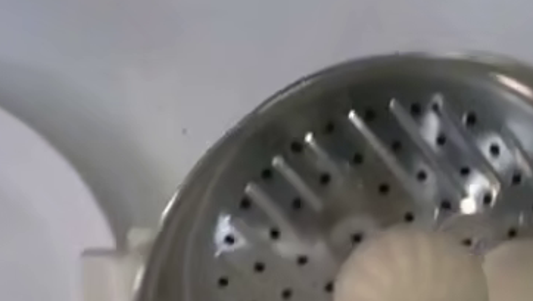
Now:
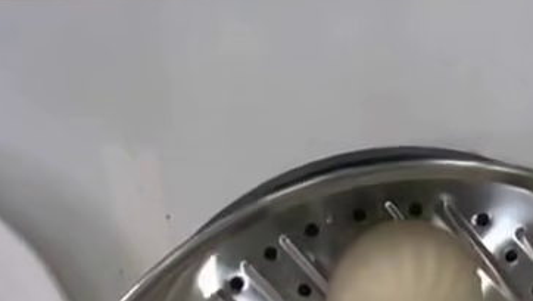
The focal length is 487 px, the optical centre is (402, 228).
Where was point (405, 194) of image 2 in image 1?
[405, 93]
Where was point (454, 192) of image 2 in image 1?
[446, 91]
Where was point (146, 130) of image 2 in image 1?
[162, 45]
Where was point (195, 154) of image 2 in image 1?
[208, 69]
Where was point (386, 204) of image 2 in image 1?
[391, 102]
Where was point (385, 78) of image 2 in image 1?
out of view
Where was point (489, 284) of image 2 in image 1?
[477, 173]
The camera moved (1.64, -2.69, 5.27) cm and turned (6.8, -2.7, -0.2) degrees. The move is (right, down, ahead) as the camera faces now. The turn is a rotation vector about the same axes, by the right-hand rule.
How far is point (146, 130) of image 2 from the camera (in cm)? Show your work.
In image 1: (162, 45)
Lens distortion: small
Corrected for the turn = (162, 45) rotated by (-6.8, 2.7, 0.2) degrees = (198, 111)
Parallax in x = 198 − 146 = 52 px
Pixels from centre = 198 − 402 = -204 px
Depth = (focal length × move right − pixels from centre × move ahead) ÷ parallax = (487 × 1.64 − (-204) × 5.27) ÷ 52 = (798.68 − (-1075.08)) ÷ 52 = 1873.76 ÷ 52 = 36.0 cm
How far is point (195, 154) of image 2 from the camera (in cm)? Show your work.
In image 1: (208, 69)
Lens distortion: small
Corrected for the turn = (208, 69) rotated by (-6.8, 2.7, 0.2) degrees = (240, 132)
Parallax in x = 240 − 195 = 45 px
Pixels from centre = 240 − 402 = -162 px
Depth = (focal length × move right − pixels from centre × move ahead) ÷ parallax = (487 × 1.64 − (-162) × 5.27) ÷ 45 = (798.68 − (-853.74)) ÷ 45 = 1652.42 ÷ 45 = 36.7 cm
